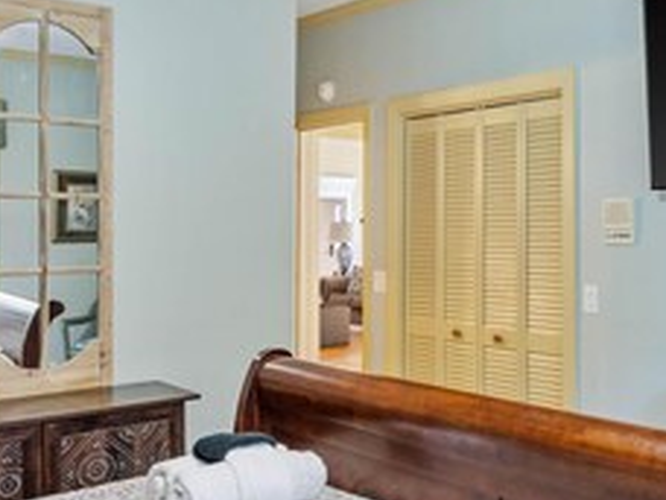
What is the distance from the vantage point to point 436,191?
4.50m

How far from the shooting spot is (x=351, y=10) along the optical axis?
5044 millimetres

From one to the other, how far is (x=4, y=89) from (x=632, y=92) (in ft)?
7.60

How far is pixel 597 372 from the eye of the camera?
12.0 ft

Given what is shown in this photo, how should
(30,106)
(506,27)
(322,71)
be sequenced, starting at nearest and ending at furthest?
(30,106), (506,27), (322,71)

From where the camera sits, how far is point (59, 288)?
136 inches

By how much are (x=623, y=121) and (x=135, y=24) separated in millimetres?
1942

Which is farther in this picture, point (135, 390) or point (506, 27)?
point (506, 27)

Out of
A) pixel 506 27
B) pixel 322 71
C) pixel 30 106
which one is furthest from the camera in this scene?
pixel 322 71

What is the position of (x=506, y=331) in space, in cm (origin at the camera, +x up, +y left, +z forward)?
(-38, -82, 411)

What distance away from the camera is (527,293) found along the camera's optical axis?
3.99m

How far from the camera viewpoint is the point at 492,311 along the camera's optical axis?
419 cm

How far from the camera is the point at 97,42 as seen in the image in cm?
349

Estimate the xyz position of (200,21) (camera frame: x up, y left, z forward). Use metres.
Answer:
(0.92, 0.51, 3.74)

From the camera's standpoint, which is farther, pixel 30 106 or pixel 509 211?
pixel 509 211

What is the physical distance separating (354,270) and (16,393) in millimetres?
9449

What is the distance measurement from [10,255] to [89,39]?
83 centimetres

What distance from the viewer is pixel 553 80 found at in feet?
12.5

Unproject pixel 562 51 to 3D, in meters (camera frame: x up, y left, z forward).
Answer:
(0.87, -1.00, 3.78)

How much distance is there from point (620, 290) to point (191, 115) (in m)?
1.86

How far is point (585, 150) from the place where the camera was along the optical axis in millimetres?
3690

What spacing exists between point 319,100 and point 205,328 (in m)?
2.04

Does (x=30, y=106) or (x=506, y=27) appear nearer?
(x=30, y=106)
